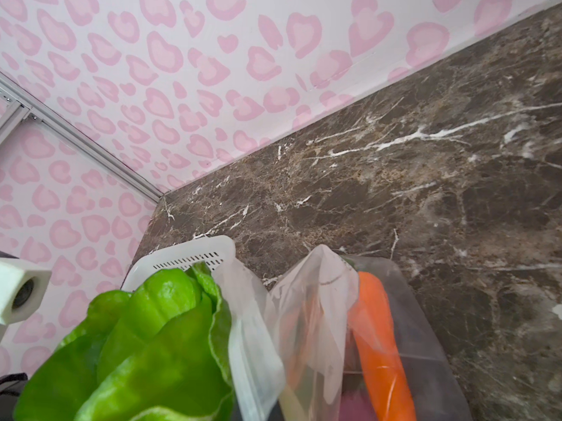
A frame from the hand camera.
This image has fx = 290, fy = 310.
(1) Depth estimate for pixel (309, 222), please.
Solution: approx. 0.430 m
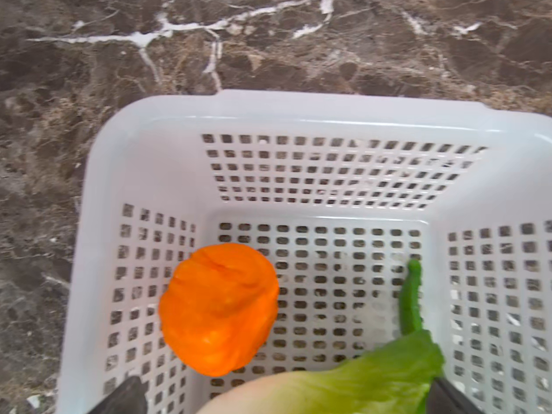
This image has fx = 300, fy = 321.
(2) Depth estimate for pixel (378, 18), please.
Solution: approx. 0.287 m
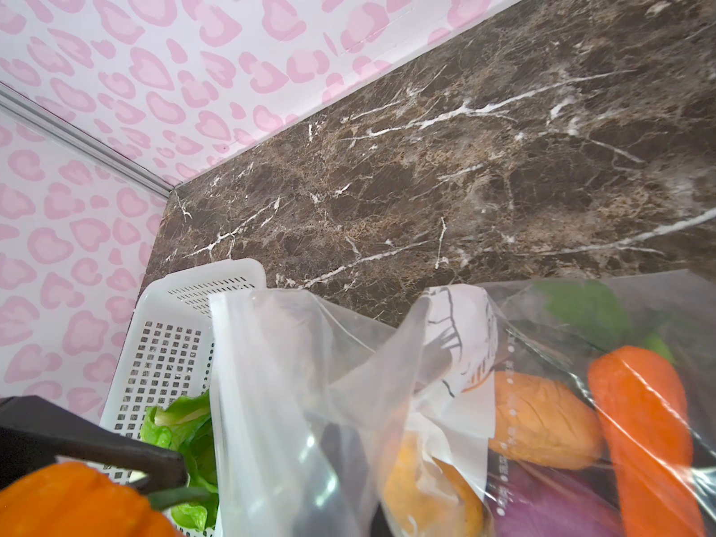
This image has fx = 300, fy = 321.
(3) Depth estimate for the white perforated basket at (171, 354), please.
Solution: approx. 0.428 m
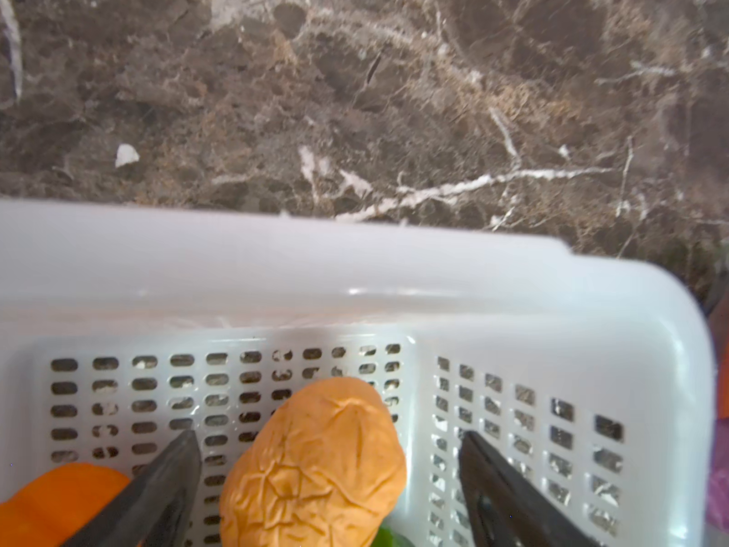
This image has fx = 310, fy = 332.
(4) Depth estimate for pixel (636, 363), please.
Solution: approx. 0.106 m
